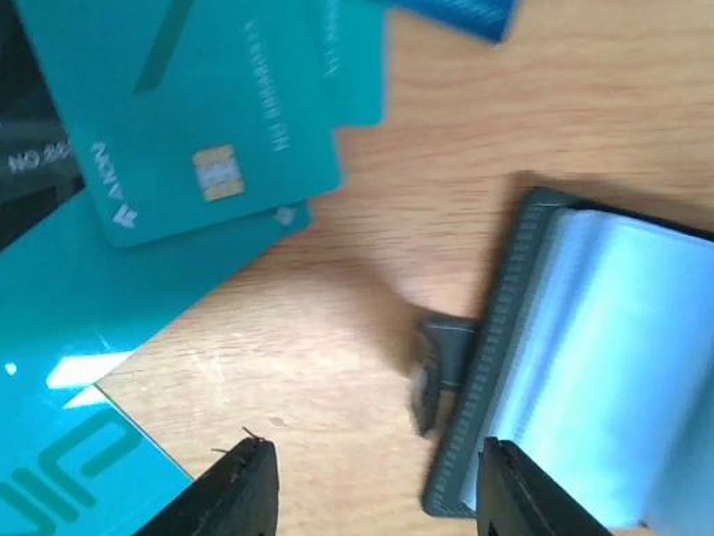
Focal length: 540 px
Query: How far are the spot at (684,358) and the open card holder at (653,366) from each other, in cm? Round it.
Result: 1 centimetre
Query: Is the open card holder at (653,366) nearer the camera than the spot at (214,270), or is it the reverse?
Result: the spot at (214,270)
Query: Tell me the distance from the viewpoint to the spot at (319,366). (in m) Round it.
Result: 0.14 metres
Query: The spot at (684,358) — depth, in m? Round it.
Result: 0.16 metres
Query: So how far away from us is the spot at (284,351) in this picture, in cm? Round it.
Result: 14 centimetres
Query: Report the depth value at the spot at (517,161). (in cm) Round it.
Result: 14 centimetres
